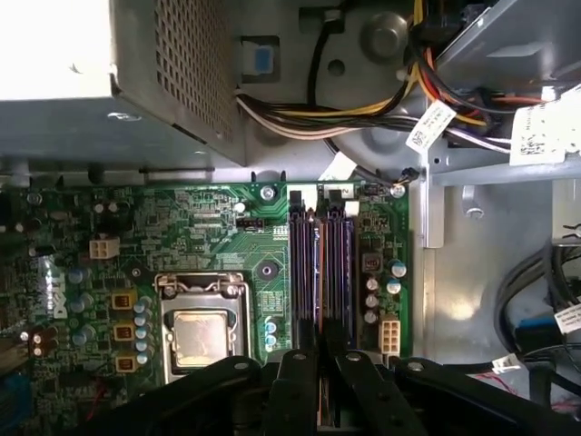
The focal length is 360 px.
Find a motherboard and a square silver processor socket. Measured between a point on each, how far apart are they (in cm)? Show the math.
Motherboard: pixel (133, 286), depth ~ 20.5 cm
Square silver processor socket: pixel (201, 331), depth ~ 20.2 cm
Difference in the image plane ~ 4.6 cm
Depth difference = 20.5 - 20.2 = 0.3 cm
Total distance = sqrt(difference in the image plane**2 + depth difference**2) = sqrt(4.6**2 + 0.3**2) = 4.6 cm
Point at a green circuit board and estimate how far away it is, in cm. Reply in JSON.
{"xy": [170, 227], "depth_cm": 20.3}
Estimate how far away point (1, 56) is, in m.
0.057
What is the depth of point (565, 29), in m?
0.121
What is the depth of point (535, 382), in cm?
18.6
